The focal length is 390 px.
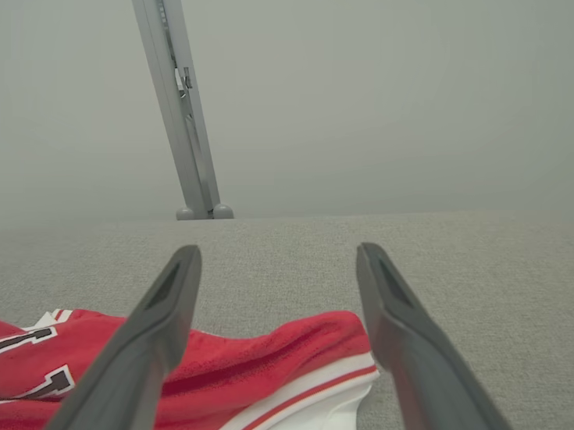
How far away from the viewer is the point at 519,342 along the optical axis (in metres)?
0.265

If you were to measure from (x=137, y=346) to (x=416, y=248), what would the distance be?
1.124 feet

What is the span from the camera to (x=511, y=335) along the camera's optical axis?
0.271 m

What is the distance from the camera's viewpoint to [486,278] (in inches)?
12.89

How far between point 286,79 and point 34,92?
1.506 ft

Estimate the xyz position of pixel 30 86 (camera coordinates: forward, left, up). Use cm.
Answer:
(67.9, 46.5, 23.3)

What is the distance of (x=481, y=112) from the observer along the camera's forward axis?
626 millimetres

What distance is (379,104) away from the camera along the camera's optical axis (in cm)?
64.0

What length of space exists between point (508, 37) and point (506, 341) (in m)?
0.490

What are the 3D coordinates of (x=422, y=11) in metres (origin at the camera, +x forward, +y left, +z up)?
(0.567, -0.194, 0.294)

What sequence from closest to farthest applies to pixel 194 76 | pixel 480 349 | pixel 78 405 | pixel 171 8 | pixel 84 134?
pixel 78 405
pixel 480 349
pixel 171 8
pixel 194 76
pixel 84 134

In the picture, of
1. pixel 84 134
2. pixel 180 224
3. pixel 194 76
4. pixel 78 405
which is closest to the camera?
pixel 78 405

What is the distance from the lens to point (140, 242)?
1.390ft

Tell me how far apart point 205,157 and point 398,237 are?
44.3 cm

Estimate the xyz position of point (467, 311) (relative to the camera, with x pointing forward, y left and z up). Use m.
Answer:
(0.293, -0.135, -0.073)

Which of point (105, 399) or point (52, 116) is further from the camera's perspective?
point (52, 116)

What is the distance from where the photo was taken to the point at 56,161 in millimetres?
753

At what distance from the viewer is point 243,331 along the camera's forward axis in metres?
0.285

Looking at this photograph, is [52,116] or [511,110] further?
[52,116]

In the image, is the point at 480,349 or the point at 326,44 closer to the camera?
the point at 480,349

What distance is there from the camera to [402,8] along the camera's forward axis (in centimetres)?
56.8

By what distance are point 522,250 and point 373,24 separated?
1.296ft

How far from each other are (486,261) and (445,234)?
0.179ft
